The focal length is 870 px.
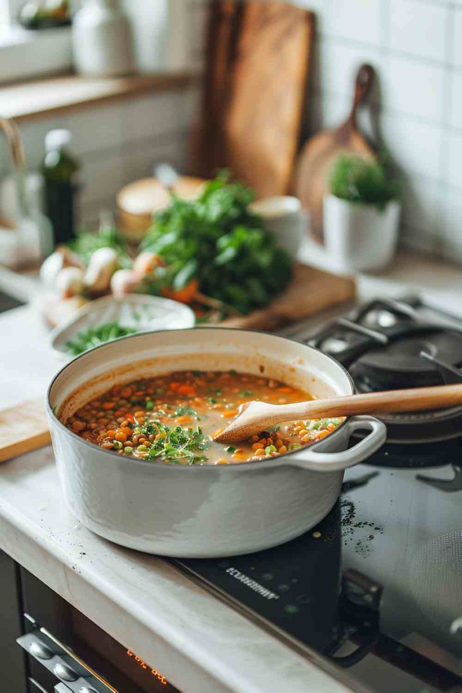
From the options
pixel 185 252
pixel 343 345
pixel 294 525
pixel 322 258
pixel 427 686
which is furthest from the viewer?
pixel 322 258

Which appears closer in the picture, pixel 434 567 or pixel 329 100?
pixel 434 567

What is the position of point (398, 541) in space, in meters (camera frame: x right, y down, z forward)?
(0.17, 0.20, 0.87)

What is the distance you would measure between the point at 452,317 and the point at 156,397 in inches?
22.5

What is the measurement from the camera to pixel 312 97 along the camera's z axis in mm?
1854

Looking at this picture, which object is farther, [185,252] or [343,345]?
[185,252]

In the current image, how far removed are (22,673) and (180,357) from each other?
0.43m

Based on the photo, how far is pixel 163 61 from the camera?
194 cm

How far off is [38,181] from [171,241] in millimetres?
390

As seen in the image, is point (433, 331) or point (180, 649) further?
point (433, 331)

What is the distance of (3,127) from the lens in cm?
165

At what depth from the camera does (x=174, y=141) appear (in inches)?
80.6

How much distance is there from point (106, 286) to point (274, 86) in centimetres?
65

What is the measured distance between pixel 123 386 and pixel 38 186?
781 mm

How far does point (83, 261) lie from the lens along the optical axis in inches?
60.4

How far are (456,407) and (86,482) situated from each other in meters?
0.50

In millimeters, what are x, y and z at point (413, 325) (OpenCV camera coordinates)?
(259, -30, 1228)

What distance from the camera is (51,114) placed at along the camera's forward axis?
1772 mm

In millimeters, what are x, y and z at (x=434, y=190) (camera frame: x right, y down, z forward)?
(393, -301, 1672)

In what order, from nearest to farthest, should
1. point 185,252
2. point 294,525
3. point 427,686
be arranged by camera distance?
point 427,686 → point 294,525 → point 185,252

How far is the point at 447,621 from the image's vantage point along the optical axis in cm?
76

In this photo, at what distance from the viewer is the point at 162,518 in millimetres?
792

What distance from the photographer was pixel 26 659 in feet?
3.40
